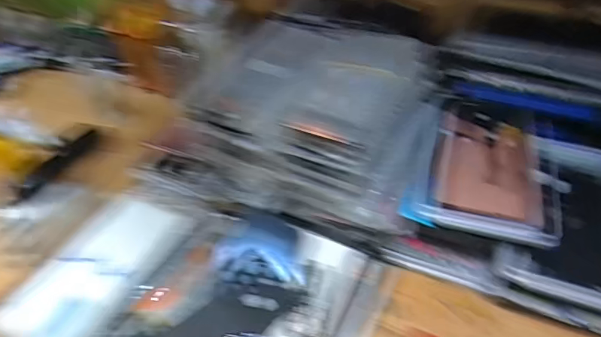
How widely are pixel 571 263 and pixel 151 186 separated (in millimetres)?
422

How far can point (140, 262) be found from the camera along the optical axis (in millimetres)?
412

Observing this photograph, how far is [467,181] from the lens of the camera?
0.397 m

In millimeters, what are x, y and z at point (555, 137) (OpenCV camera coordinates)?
(258, -32, 442)

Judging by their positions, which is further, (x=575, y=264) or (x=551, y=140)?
(x=551, y=140)

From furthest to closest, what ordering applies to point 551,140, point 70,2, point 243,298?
point 551,140 > point 243,298 > point 70,2

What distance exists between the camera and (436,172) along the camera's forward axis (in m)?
0.408

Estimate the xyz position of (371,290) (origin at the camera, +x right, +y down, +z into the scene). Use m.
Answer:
(0.063, 0.108, 0.385)

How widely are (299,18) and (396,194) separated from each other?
0.818 feet

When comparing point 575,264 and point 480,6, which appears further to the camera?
point 480,6

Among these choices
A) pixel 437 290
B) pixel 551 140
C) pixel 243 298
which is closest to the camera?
pixel 243 298

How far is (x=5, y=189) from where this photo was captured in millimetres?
507

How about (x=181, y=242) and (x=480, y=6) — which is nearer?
(x=181, y=242)

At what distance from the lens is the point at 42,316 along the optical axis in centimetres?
36.7

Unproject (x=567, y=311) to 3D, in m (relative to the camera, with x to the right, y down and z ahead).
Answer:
(0.224, 0.119, 0.364)

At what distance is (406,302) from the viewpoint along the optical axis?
389 millimetres

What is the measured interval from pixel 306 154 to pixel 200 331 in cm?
16.6

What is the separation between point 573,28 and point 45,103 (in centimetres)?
74.2

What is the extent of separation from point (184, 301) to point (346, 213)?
0.523ft

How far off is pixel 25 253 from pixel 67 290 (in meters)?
0.111

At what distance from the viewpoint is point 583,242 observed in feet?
1.282

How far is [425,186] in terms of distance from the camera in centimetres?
39.4

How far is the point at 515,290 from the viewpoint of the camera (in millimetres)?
379
